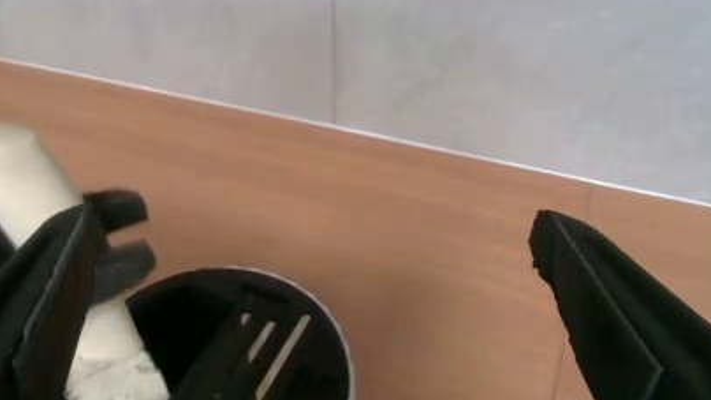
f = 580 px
- Straight-line distance, the surface at (706, 134) to the surface at (639, 108) in cm? Round it.
- 7cm.
- Estimate depth: the surface at (101, 349). Use cm. Round it.
- 26cm.
- Please report the distance between the lens and the surface at (396, 200). Use cm. Round it.
- 68cm.
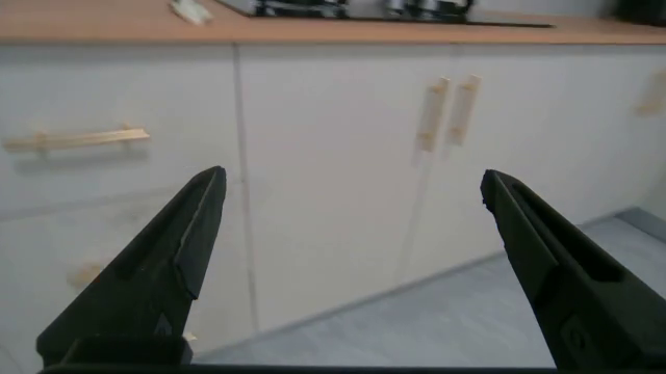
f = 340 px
- Straight-line distance, the surface at (433, 217) to the surface at (642, 85) in cm? Round it.
- 77cm.
- Estimate depth: the surface at (466, 229). Use cm. Round it.
- 99cm.
- Please report the distance between the lens and the surface at (378, 45). Use cm. Round it.
- 56cm.
